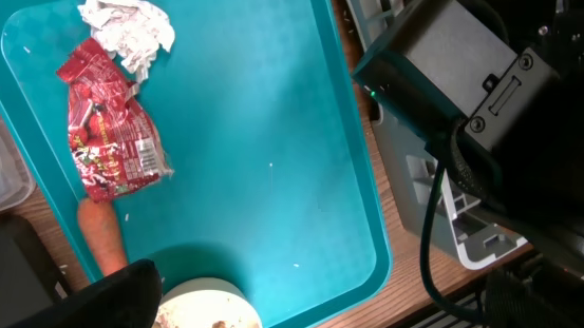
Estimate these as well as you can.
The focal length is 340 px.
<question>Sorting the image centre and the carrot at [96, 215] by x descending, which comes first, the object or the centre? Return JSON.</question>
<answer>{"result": "the centre"}</answer>
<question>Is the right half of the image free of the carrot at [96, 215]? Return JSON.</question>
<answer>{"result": "yes"}</answer>
